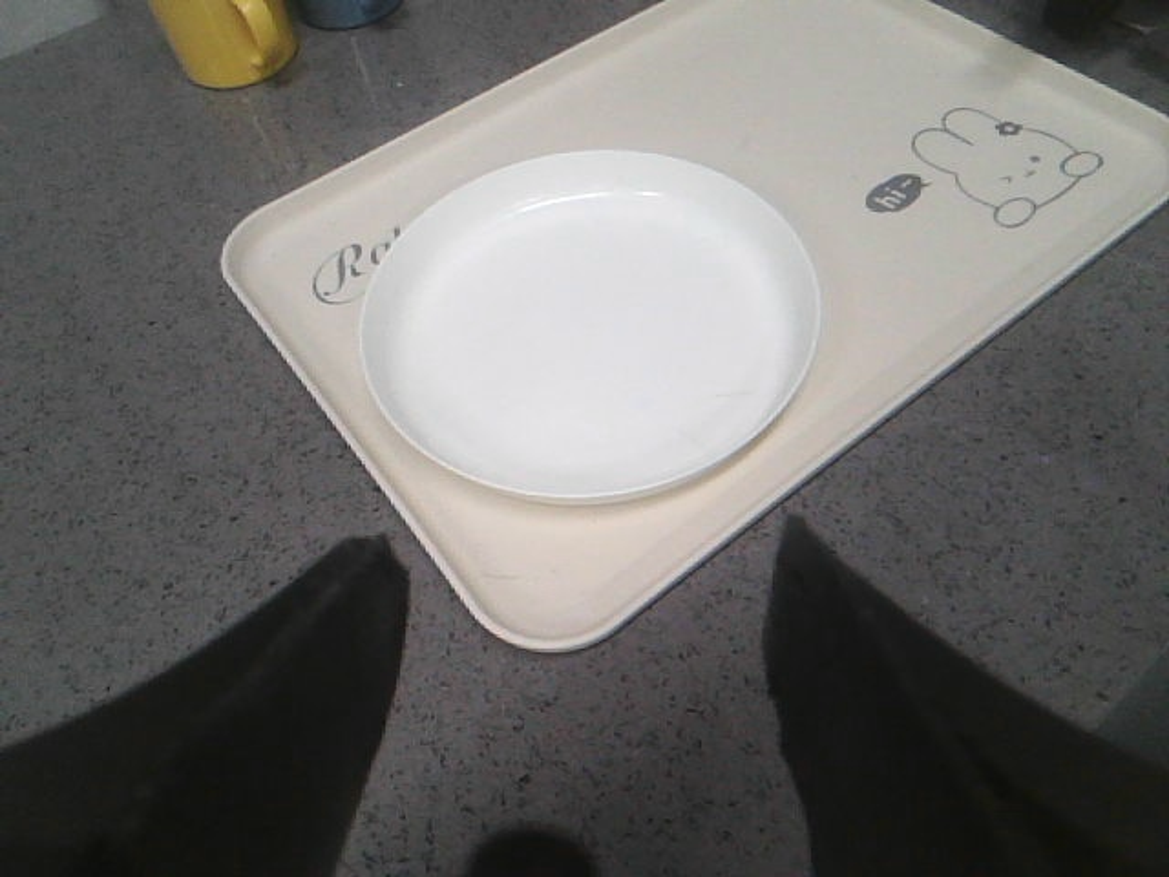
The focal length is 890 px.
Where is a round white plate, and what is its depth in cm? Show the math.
Location: (594, 320)
Edges: (362, 327), (817, 327)
Span in the image = 817 − 362 = 455 px
Real span ≈ 18.2 cm
Depth = focal length × real span / span in the image = 890 × 18.2 / 455 = 35.6 cm
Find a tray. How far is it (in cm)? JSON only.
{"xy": [947, 169], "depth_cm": 41.8}
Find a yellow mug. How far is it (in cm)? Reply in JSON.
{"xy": [229, 44], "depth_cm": 48.8}
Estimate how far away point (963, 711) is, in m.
0.078
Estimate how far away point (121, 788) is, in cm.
6.5
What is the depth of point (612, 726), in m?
0.282
